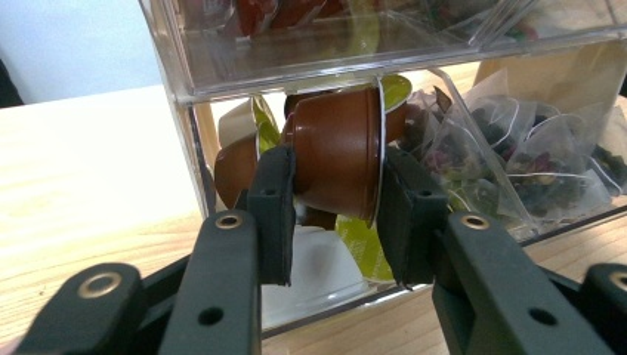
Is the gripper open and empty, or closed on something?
Closed on a capsule

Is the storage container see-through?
Yes, the storage container is made of clear, see-through material.

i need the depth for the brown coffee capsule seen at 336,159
About 9.3 cm.

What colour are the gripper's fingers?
The gripper's fingers are black.

